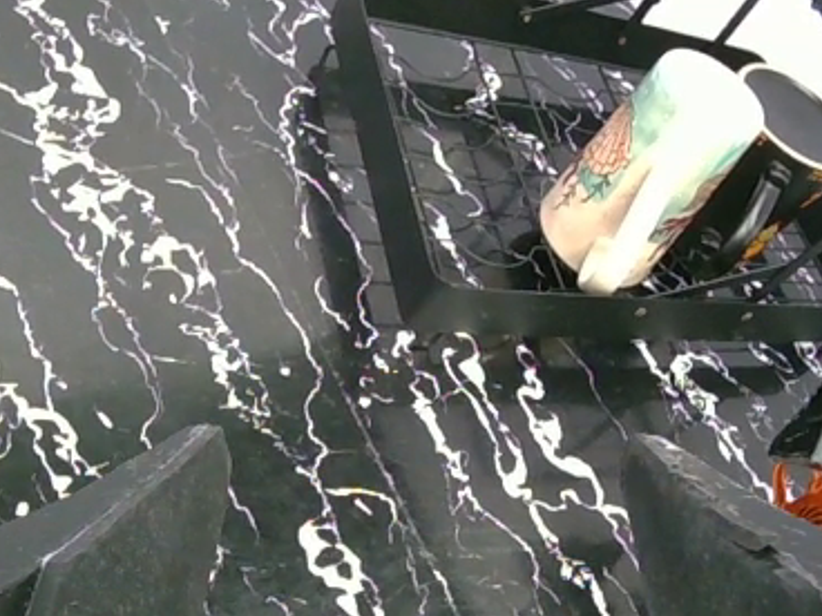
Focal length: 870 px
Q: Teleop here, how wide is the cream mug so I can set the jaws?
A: 7.8 cm.
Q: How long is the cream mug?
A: 15.5 cm.
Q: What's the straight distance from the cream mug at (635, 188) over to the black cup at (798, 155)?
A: 13.1 cm.
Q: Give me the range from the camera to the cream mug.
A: 54.0 cm.
